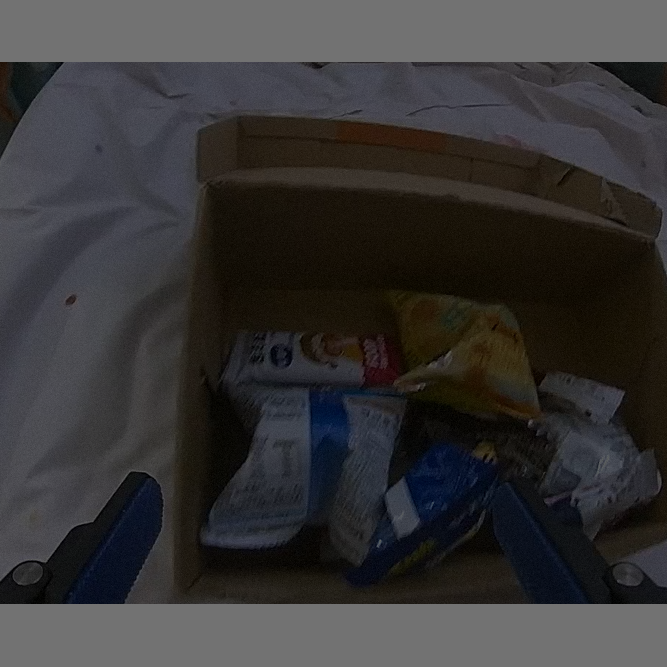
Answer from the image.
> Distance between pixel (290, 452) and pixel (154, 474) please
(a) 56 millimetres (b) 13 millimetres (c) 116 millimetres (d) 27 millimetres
(c) 116 millimetres
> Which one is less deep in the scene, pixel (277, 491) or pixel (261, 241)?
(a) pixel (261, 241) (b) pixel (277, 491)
(b) pixel (277, 491)
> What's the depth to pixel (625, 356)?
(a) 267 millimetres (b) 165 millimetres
(a) 267 millimetres
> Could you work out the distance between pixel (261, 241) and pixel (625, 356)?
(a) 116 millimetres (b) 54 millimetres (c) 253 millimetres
(c) 253 millimetres
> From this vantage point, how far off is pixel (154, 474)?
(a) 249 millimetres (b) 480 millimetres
(a) 249 millimetres
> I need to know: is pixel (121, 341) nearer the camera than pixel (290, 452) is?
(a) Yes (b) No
(b) No
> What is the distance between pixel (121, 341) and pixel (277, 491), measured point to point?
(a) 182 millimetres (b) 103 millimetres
(a) 182 millimetres
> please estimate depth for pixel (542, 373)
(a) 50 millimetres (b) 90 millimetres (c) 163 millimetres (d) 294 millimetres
(d) 294 millimetres
